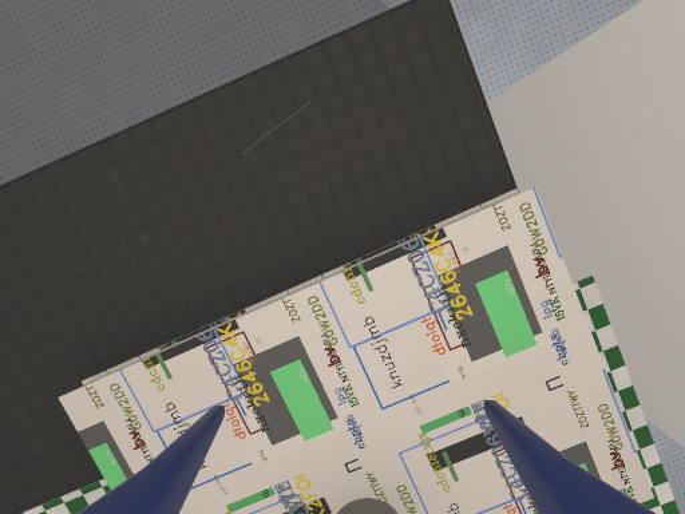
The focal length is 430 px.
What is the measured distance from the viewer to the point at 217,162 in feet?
0.580

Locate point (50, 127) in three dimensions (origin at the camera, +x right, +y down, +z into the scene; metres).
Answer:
(-0.740, -0.327, 1.079)

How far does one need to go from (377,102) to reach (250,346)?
0.111 meters

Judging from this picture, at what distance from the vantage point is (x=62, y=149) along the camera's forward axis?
3.563 feet

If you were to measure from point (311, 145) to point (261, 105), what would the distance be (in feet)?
0.084

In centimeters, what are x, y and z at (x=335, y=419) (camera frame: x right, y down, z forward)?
(-0.3, 6.6, 17.4)

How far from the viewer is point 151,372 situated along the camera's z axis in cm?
17.2

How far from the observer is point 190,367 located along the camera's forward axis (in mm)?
171

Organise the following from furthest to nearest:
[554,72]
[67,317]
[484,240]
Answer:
[554,72] > [67,317] > [484,240]

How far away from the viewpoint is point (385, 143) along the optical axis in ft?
0.574

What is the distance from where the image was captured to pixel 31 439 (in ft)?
0.639

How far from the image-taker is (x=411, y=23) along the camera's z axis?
16.8cm

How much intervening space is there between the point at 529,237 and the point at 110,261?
0.172 m

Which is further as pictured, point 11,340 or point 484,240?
point 11,340

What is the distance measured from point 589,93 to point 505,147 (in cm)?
37.7

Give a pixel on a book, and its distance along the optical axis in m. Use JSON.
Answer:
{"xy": [380, 382], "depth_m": 0.172}

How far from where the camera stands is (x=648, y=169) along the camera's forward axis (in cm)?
57.5

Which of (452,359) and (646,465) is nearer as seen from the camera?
(452,359)
